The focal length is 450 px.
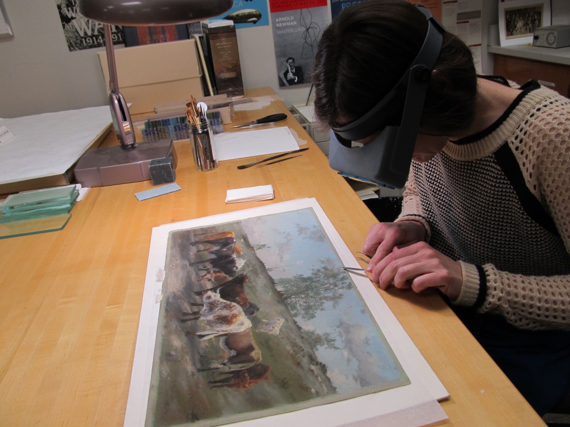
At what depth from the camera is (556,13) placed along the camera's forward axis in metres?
1.99

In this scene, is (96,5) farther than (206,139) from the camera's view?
No

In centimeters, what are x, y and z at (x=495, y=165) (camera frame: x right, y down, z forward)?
(35, -8, 75)

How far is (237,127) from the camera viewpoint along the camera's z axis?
159 centimetres

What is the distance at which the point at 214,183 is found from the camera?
1.18 meters

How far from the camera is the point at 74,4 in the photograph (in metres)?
1.85

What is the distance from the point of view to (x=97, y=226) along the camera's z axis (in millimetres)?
1026

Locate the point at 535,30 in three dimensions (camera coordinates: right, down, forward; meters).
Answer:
(1.03, -0.75, 1.84)

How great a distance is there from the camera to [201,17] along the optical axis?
0.98 metres

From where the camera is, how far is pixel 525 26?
200 cm

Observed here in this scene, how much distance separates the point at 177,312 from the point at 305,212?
0.36 m

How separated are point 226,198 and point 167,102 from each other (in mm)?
903

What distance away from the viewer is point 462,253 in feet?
3.07

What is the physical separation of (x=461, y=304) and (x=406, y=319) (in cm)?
10

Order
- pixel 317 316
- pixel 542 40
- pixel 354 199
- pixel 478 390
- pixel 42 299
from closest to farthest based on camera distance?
pixel 478 390, pixel 317 316, pixel 42 299, pixel 354 199, pixel 542 40

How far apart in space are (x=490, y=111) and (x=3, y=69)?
2011mm

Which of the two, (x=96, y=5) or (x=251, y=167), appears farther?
(x=251, y=167)

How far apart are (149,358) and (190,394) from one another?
97 mm

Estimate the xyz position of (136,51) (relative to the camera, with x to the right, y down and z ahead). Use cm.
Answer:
(-58, -63, 175)

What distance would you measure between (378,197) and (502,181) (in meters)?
0.83

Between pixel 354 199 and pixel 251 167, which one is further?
pixel 251 167

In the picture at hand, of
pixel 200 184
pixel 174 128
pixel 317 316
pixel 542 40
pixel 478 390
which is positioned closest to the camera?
pixel 478 390

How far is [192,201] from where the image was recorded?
3.57 ft
